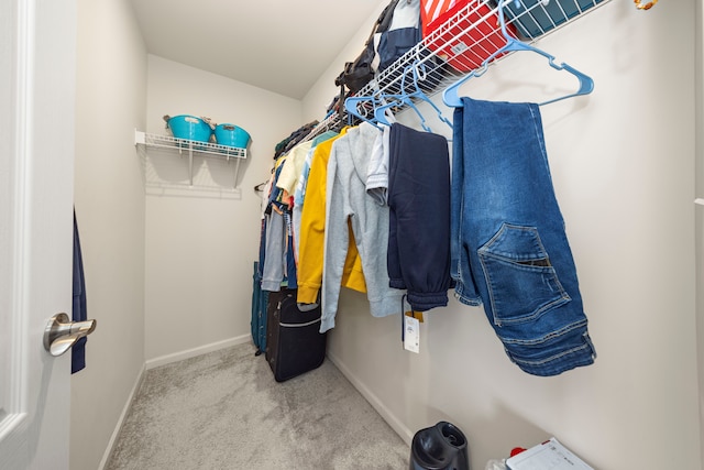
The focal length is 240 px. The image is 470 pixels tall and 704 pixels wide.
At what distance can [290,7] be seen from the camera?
151cm

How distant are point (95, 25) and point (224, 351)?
2293 mm

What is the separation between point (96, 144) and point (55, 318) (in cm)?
100

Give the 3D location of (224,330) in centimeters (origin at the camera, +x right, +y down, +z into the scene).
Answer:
(-120, 91, 230)

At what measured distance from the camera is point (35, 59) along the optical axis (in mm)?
403

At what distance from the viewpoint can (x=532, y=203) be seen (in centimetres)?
56

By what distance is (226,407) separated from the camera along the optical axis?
1549mm

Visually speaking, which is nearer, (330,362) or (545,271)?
(545,271)

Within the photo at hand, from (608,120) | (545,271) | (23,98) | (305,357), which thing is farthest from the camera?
(305,357)

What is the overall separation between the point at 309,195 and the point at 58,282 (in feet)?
2.43

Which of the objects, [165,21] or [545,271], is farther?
[165,21]

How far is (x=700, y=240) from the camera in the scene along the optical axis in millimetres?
444

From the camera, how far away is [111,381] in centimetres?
127

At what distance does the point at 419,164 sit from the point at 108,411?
1.88 meters

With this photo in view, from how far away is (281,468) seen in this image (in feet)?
3.84

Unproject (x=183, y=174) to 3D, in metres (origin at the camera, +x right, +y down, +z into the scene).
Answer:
(-1.44, -0.51, 2.07)

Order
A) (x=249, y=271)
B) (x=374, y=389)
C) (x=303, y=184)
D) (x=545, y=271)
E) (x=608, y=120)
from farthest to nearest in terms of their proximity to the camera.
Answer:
(x=249, y=271) → (x=374, y=389) → (x=303, y=184) → (x=608, y=120) → (x=545, y=271)

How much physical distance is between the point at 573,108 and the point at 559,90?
0.08 m

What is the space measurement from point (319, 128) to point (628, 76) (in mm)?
1360

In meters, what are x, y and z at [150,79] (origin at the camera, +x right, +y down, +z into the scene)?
(-1.63, -1.25, 1.96)

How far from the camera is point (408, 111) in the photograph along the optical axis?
1262mm

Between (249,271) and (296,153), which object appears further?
(249,271)

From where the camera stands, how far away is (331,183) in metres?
0.96
